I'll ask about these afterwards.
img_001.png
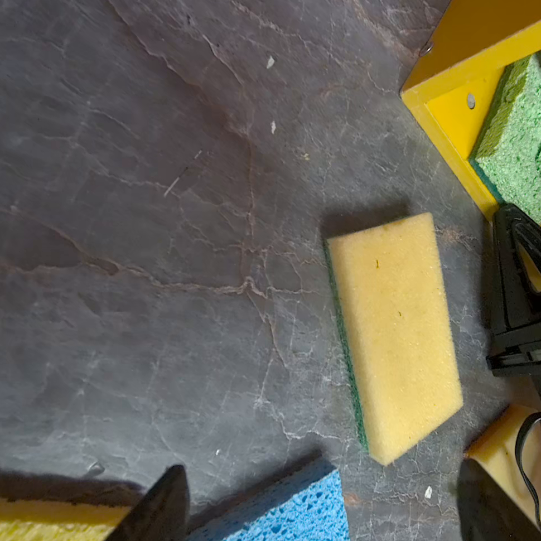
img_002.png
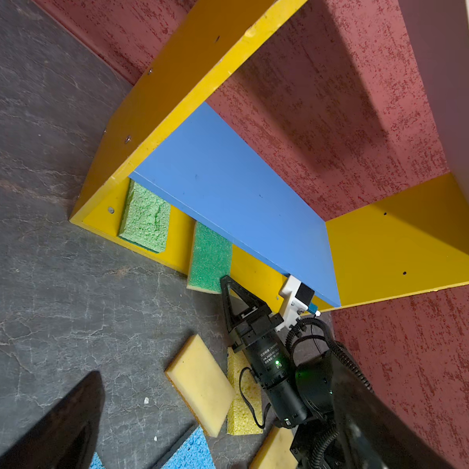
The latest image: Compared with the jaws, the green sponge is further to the left in the image.
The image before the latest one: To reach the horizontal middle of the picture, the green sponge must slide left.
